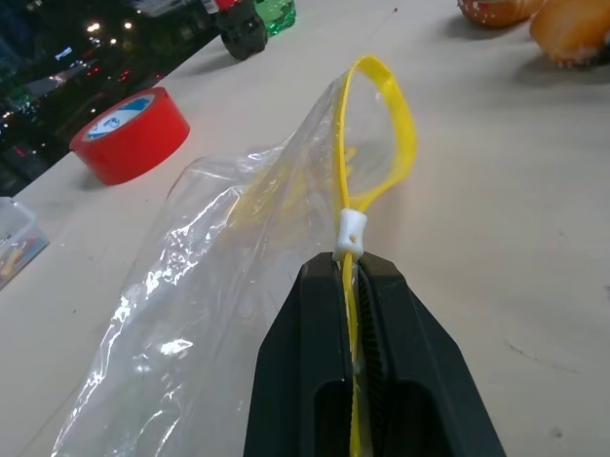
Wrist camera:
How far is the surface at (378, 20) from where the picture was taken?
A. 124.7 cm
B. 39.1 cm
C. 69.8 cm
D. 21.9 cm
B
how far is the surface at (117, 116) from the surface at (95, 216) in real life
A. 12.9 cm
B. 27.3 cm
A
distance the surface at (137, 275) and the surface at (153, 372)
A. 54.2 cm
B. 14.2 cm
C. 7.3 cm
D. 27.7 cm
C
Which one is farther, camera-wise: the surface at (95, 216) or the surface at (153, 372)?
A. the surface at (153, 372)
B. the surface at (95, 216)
B
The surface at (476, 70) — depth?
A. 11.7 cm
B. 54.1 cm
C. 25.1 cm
C
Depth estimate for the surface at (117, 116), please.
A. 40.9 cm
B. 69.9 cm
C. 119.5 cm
A
